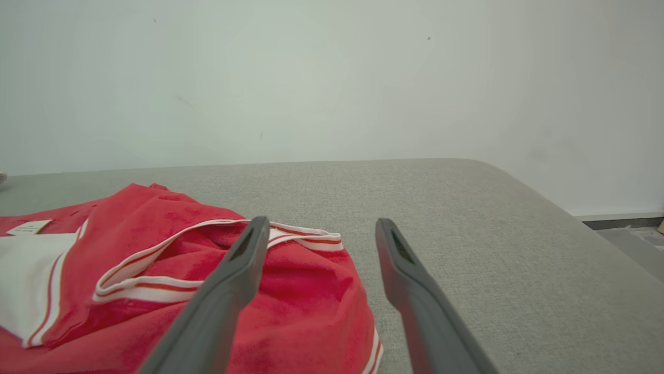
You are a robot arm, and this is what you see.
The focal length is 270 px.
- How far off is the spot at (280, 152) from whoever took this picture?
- 26.7 inches
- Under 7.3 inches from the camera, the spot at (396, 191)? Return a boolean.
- false
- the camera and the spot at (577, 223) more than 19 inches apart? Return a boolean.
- false
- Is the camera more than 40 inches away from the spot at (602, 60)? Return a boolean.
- false
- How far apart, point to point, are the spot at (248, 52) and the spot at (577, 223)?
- 24.9 inches
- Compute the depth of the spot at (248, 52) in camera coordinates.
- 22.3 inches
